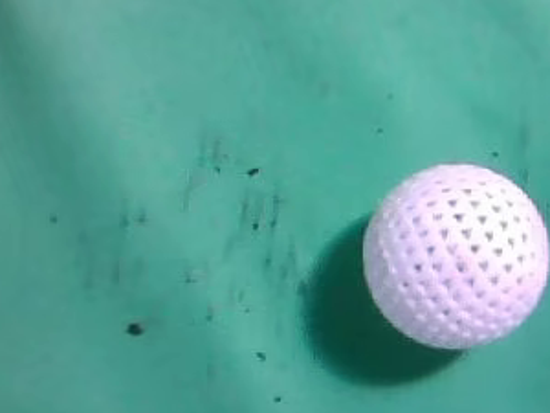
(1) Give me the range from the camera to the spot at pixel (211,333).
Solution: The spot at pixel (211,333) sits about 22.1 centimeters away.
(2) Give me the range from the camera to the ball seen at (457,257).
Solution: The ball seen at (457,257) sits about 17.9 centimeters away.
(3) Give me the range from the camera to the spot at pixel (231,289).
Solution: The spot at pixel (231,289) sits about 22.2 centimeters away.
